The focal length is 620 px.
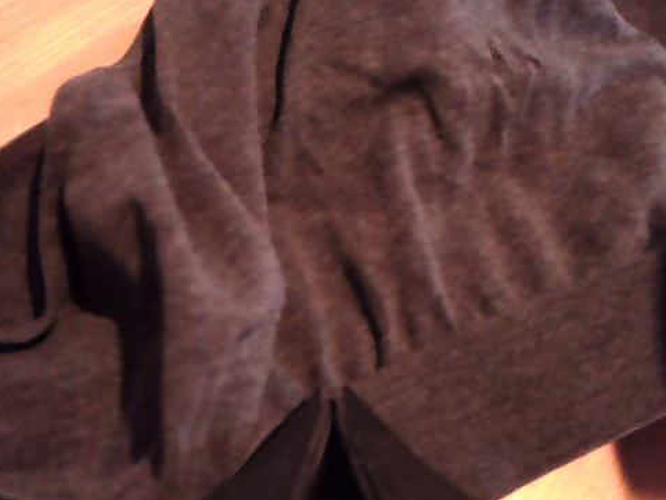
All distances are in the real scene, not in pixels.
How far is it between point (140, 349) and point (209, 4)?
0.302ft

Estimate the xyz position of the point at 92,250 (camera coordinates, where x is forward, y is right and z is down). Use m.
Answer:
(0.129, -0.050, 0.000)

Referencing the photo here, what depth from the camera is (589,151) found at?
18.5 centimetres

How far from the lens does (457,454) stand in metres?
0.14

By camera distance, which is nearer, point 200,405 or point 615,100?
point 200,405

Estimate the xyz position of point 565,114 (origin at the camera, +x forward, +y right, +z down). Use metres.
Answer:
(0.188, 0.068, -0.040)

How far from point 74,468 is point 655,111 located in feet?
0.60

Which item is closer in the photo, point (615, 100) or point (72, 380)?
point (72, 380)

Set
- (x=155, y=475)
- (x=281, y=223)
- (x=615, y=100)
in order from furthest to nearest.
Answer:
(x=615, y=100)
(x=281, y=223)
(x=155, y=475)

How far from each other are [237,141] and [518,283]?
0.261ft

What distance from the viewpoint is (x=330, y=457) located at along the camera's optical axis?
11.7 centimetres

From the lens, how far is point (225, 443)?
0.388ft

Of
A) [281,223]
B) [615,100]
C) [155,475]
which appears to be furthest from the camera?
[615,100]

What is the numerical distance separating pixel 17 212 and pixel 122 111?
31 mm

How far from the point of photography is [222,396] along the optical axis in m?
0.12

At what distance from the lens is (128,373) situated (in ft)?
0.41

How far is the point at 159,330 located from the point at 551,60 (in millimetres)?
143

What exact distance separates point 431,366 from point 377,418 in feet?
0.12

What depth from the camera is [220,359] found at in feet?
0.40

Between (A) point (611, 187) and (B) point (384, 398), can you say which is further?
(A) point (611, 187)

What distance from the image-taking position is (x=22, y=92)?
0.535ft

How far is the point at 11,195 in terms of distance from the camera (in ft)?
0.44

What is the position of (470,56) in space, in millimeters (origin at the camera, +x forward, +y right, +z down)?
(179, 38, -54)
